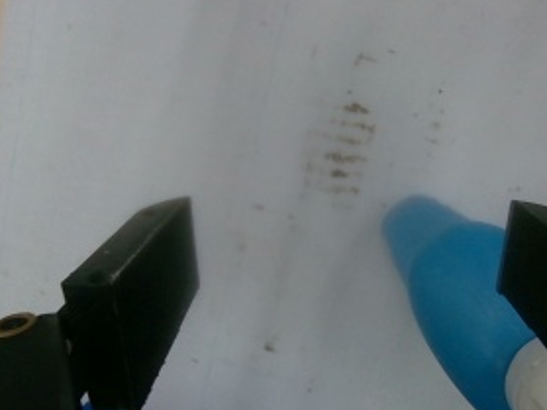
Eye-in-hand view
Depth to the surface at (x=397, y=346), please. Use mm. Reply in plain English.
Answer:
The range from the camera to the surface at (x=397, y=346) is 294 mm.
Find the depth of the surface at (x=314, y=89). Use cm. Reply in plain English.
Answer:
Along the camera's viewing axis, the surface at (x=314, y=89) is 28.9 cm out.
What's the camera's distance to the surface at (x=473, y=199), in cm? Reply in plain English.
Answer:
The surface at (x=473, y=199) sits 27.7 cm from the camera.
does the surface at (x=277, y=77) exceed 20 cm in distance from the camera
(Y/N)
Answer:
Y
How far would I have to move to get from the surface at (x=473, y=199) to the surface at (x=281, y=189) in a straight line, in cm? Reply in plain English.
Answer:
The actual distance between the surface at (x=473, y=199) and the surface at (x=281, y=189) is close to 13.1 cm.
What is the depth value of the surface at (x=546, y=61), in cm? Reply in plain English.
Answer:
Looking through the camera, the surface at (x=546, y=61) is about 26.2 cm away.
